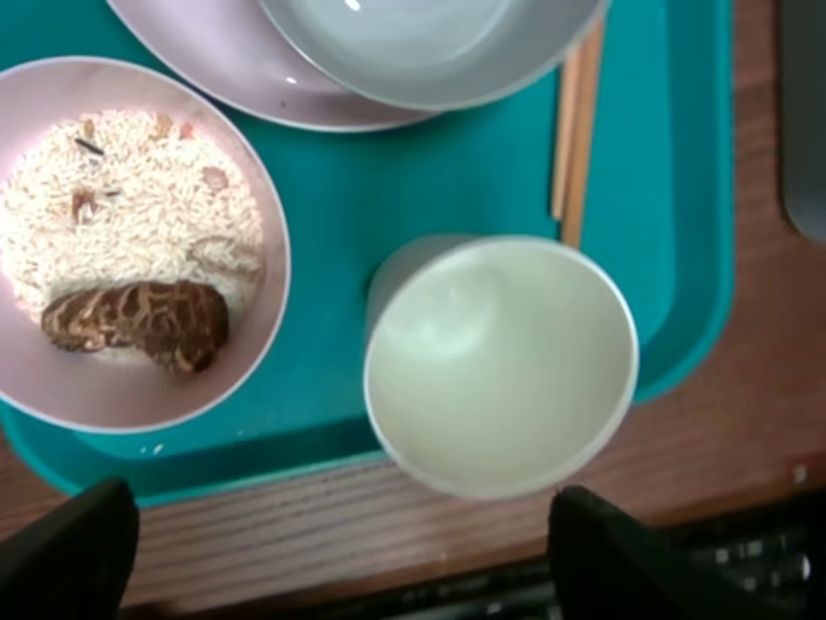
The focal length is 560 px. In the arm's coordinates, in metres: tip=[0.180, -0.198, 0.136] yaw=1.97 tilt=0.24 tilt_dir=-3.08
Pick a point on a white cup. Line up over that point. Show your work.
White cup: at (499, 362)
Spot straight below the gripper: (316, 314)
Error right in the picture ≈ 0.065 m
Error up in the picture ≈ -0.009 m
Picture right, in the arm's axes = (cos(yaw), sin(yaw)) = (cos(1.97), sin(1.97)) = (-0.389, 0.921)
Picture up, in the arm's axes = (-sin(yaw), cos(yaw)) = (-0.921, -0.389)
Move = error right × picture right + error up × picture up = 0.065 × (-0.389, 0.921) + (-0.009) × (-0.921, -0.389) = (-0.017, 0.063) m
Goal = tip + move = (0.180, -0.198) + (-0.017, 0.063) = (0.163, -0.135) m
Length of the move = √((-0.017)² + 0.063²) = 0.065 m
Lined up before the move (within 0.02 m)? 0.065 ≥ 0.02, so no
